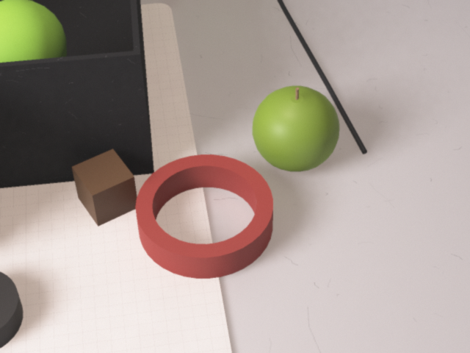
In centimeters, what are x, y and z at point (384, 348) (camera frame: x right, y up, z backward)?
(10.0, -11.5, -63.0)

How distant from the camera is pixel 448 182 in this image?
732 mm

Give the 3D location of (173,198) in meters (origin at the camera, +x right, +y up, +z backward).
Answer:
(-0.047, -0.017, -0.723)

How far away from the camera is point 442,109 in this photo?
0.79 metres

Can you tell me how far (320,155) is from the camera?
2.337 feet

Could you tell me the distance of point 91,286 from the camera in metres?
0.67

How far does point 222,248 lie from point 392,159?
17.5cm

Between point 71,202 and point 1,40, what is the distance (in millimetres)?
132

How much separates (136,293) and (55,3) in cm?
35.0

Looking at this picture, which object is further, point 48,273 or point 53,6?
point 53,6

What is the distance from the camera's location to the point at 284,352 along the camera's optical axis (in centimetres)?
63.0

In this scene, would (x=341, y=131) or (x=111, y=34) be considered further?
(x=111, y=34)

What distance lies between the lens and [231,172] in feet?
2.33

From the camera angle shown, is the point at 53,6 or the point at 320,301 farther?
the point at 53,6

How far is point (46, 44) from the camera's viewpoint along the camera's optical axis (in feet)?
2.31

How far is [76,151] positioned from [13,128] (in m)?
0.05

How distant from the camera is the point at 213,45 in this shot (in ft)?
2.80
